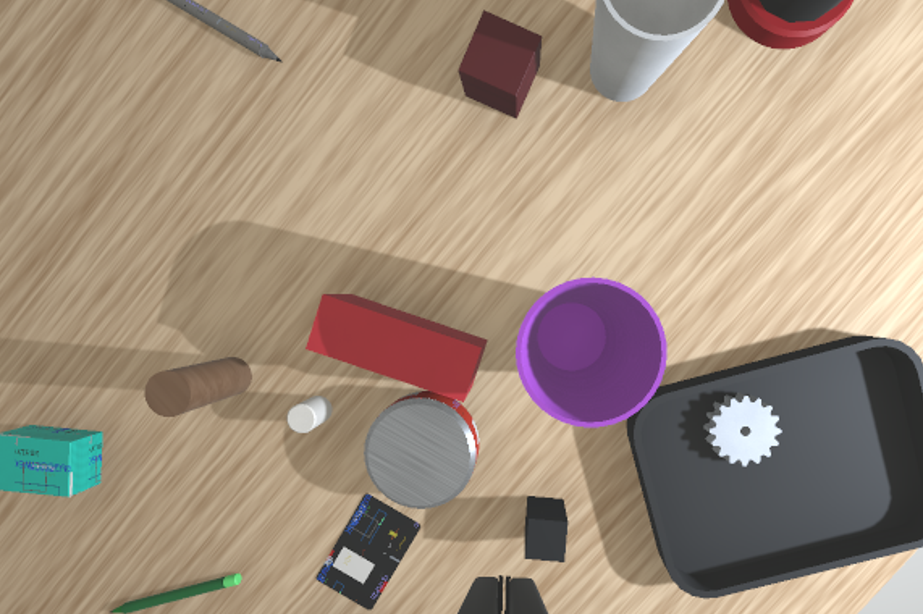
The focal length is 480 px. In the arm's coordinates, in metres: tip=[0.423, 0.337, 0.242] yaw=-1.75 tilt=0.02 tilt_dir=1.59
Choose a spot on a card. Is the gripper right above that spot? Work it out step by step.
Card: pixel (367, 551)
Going straight down, the gripper lands at: (516, 398)
Offset right in the picture ~ -0.119 m
Offset up in the picture ~ -0.132 m
Picture right, in the arm's axes = (cos(yaw), sin(yaw)) = (cos(-1.75), sin(-1.75)) = (-0.178, -0.984)
Picture up, in the arm's axes = (-sin(yaw), cos(yaw)) = (0.984, -0.178)
Move = offset right * picture right + offset up * picture up = -0.119 * (-0.178, -0.984) + (-0.132) * (0.984, -0.178) = (-0.109, 0.141) m
Target = tip + move = (0.423, 0.337) + (-0.109, 0.141) = (0.314, 0.478) m
Distance to move = sqrt((-0.109)**2 + 0.141**2) = 0.178 m
Lined up (within 0.02 m)? 0.178 >= 0.02, so no
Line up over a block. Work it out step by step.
Block: pixel (545, 529)
Going straight down, the gripper lands at: (516, 398)
Offset right in the picture ~ 0.025 m
Offset up in the picture ~ -0.087 m
Picture right, in the arm's axes = (cos(yaw), sin(yaw)) = (cos(-1.75), sin(-1.75)) = (-0.178, -0.984)
Picture up, in the arm's axes = (-sin(yaw), cos(yaw)) = (0.984, -0.178)
Move = offset right * picture right + offset up * picture up = 0.025 * (-0.178, -0.984) + (-0.087) * (0.984, -0.178) = (-0.090, -0.009) m
Target = tip + move = (0.423, 0.337) + (-0.090, -0.009) = (0.333, 0.328) m
Distance to move = sqrt((-0.090)**2 + (-0.009)**2) = 0.090 m
Lined up before moving (within 0.02 m)? 0.090 >= 0.02, so no
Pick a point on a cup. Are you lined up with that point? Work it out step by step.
Cup: pixel (590, 353)
Going straight down, the gripper lands at: (516, 398)
Offset right in the picture ~ 0.059 m
Offset up in the picture ~ 0.039 m
Picture right, in the arm's axes = (cos(yaw), sin(yaw)) = (cos(-1.75), sin(-1.75)) = (-0.178, -0.984)
Picture up, in the arm's axes = (-sin(yaw), cos(yaw)) = (0.984, -0.178)
Move = offset right * picture right + offset up * picture up = 0.059 * (-0.178, -0.984) + 0.039 * (0.984, -0.178) = (0.028, -0.065) m
Target = tip + move = (0.423, 0.337) + (0.028, -0.065) = (0.451, 0.272) m
Distance to move = sqrt(0.028**2 + (-0.065)**2) = 0.071 m
Lined up (within 0.02 m)? 0.071 >= 0.02, so no
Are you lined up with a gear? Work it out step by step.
Gear: pixel (744, 438)
Going straight down, the gripper lands at: (516, 398)
Offset right in the picture ~ 0.178 m
Offset up in the picture ~ -0.023 m
Picture right, in the arm's axes = (cos(yaw), sin(yaw)) = (cos(-1.75), sin(-1.75)) = (-0.178, -0.984)
Picture up, in the arm's axes = (-sin(yaw), cos(yaw)) = (0.984, -0.178)
Move = offset right * picture right + offset up * picture up = 0.178 * (-0.178, -0.984) + (-0.023) * (0.984, -0.178) = (-0.054, -0.171) m
Target = tip + move = (0.423, 0.337) + (-0.054, -0.171) = (0.369, 0.166) m
Distance to move = sqrt((-0.054)**2 + (-0.171)**2) = 0.179 m
Lined up (within 0.02 m)? 0.179 >= 0.02, so no
